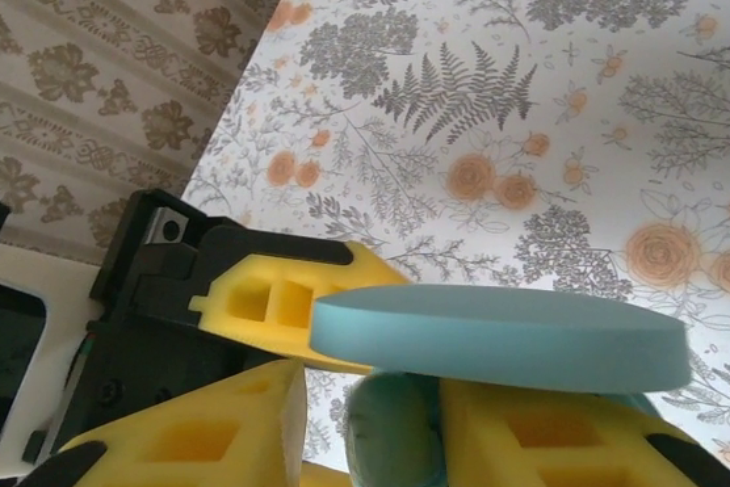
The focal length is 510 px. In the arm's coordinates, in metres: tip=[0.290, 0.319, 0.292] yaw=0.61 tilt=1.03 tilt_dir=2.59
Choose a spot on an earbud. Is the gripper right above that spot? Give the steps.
Earbud: pixel (397, 436)
Where the gripper would land: (374, 381)
Offset right in the picture ≈ 0.005 m
Offset up in the picture ≈ -0.009 m
Picture right, in the arm's axes = (cos(yaw), sin(yaw)) = (cos(0.61), sin(0.61)) = (0.820, 0.573)
Picture up, in the arm's axes = (-sin(yaw), cos(yaw)) = (-0.573, 0.820)
Move = offset right · picture right + offset up · picture up = 0.005 · (0.820, 0.573) + (-0.009) · (-0.573, 0.820) = (0.009, -0.005) m
Goal = tip + move = (0.290, 0.319) + (0.009, -0.005) = (0.299, 0.314) m
Length of the move = √(0.009² + (-0.005)²) = 0.010 m
Lined up (within 0.02 m)? 0.010 < 0.02, so yes
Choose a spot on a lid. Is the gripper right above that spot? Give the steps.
Lid: pixel (495, 338)
Where the gripper would land: (374, 381)
Offset right in the picture ≈ 0.031 m
Offset up in the picture ≈ 0.001 m
Picture right, in the arm's axes = (cos(yaw), sin(yaw)) = (cos(0.61), sin(0.61)) = (0.820, 0.573)
Picture up, in the arm's axes = (-sin(yaw), cos(yaw)) = (-0.573, 0.820)
Move = offset right · picture right + offset up · picture up = 0.031 · (0.820, 0.573) + 0.001 · (-0.573, 0.820) = (0.025, 0.019) m
Goal = tip + move = (0.290, 0.319) + (0.025, 0.019) = (0.315, 0.338) m
Length of the move = √(0.025² + 0.019²) = 0.031 m
Lined up (within 0.02 m)? 0.031 ≥ 0.02, so no
